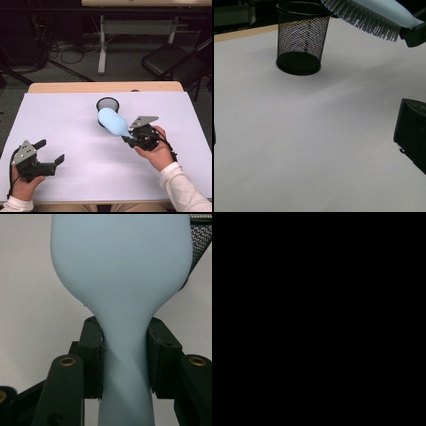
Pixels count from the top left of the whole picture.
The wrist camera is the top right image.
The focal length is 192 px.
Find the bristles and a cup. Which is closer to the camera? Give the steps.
Bristles: pixel (363, 20), depth ≈ 22.5 cm
Cup: pixel (302, 37), depth ≈ 29.0 cm
Compare the depths: 22.5 < 29.0
Answer: bristles
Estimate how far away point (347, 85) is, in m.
0.320
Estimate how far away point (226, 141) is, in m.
0.210
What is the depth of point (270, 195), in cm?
16.9
